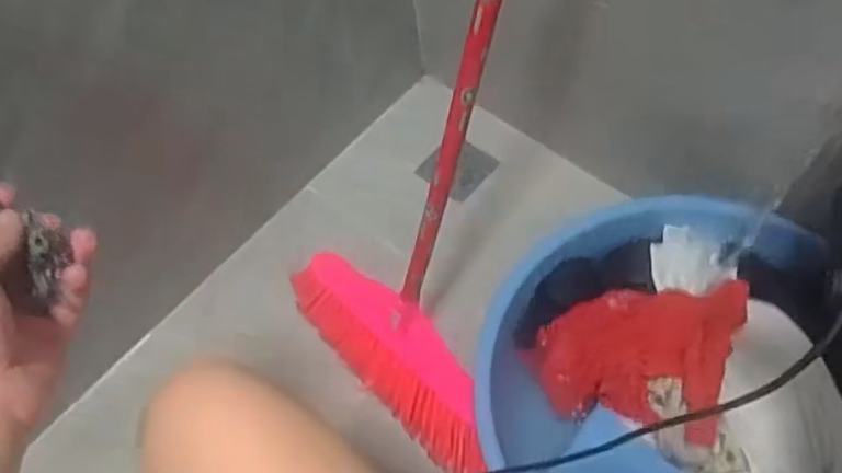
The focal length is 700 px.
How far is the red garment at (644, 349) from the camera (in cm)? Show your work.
Edge pixels: (524, 356), (733, 337)
Physical size ~ 23.3 cm
Size in the image = sqrt((733 - 524)**2 + (356 - 337)**2) = 210 px
Depth = focal length * physical size / size in the image = 700 * 23.3 / 210 = 77.7 cm
